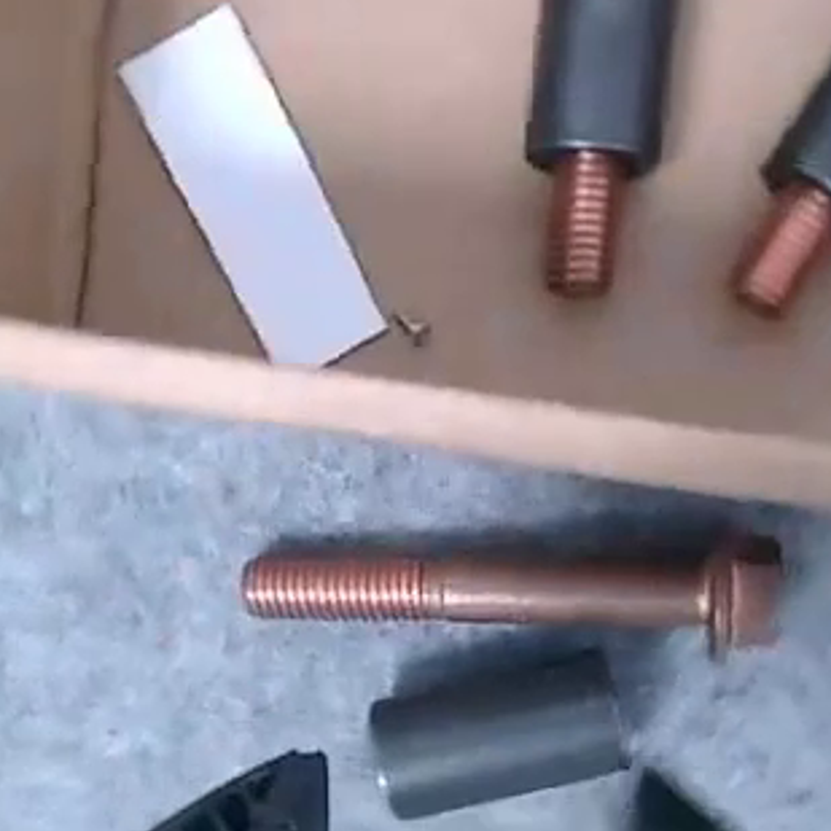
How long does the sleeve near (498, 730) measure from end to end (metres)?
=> ~0.034 m.
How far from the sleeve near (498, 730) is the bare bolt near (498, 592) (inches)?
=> ~0.7 in.
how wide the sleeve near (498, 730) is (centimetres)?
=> ~1.7 cm.
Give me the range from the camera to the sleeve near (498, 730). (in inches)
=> ~6.5 in.
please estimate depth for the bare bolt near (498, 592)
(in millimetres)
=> ~168 mm.
